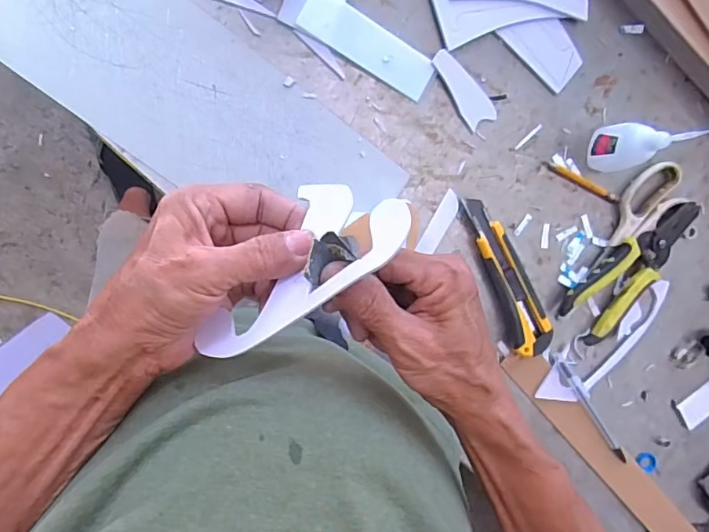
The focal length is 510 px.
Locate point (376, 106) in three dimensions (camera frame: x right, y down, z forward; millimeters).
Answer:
(20, -149, 482)

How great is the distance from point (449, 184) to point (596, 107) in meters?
0.17

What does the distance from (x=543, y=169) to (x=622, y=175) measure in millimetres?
86

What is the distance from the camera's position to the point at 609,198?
54.4cm

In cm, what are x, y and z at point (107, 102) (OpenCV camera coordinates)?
(-21.4, -14.1, 42.7)

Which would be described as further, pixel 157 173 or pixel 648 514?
pixel 648 514

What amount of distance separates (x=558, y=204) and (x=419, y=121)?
16.6 cm

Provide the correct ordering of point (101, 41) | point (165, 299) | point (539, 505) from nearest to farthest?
point (165, 299)
point (539, 505)
point (101, 41)

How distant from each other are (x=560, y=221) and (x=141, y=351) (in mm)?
431

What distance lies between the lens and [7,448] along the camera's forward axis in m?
0.24

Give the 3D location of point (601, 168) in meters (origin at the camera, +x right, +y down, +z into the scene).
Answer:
(0.240, -0.095, 0.521)

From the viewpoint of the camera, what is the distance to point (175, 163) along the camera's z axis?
44.4 centimetres

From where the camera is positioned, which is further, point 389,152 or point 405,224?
point 389,152

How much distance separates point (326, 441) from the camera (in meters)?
0.27

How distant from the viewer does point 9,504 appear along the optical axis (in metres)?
0.25

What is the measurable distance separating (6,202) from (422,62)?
1.03 meters

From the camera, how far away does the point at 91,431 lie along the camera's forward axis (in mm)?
262

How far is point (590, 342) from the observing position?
550mm

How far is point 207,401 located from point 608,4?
529 mm

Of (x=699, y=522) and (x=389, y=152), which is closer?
(x=389, y=152)

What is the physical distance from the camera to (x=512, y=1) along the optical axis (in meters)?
0.50

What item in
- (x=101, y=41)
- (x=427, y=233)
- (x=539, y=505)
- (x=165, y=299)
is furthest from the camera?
(x=427, y=233)

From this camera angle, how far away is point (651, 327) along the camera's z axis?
572 millimetres
